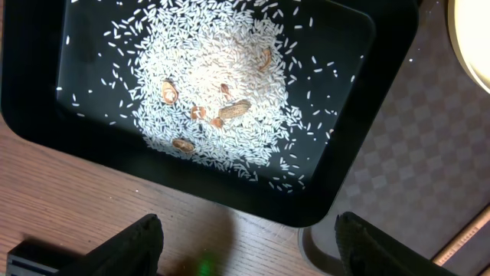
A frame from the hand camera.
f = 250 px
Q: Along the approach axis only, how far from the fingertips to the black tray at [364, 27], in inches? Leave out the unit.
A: 5.6
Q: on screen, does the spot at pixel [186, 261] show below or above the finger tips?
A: below
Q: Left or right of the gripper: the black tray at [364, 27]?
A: right
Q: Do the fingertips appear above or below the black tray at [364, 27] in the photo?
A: below
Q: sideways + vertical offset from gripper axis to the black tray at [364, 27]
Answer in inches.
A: right: 3.7, up: 2.5
